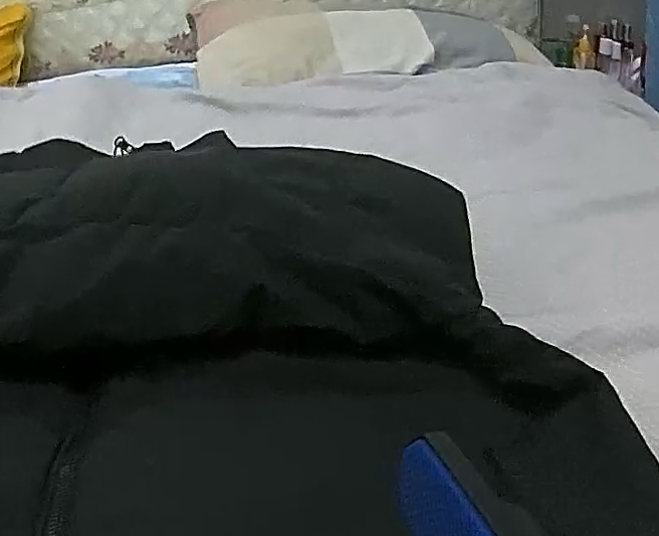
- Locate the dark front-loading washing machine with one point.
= No dark front-loading washing machine in view
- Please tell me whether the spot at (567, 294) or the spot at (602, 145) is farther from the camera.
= spot at (602, 145)
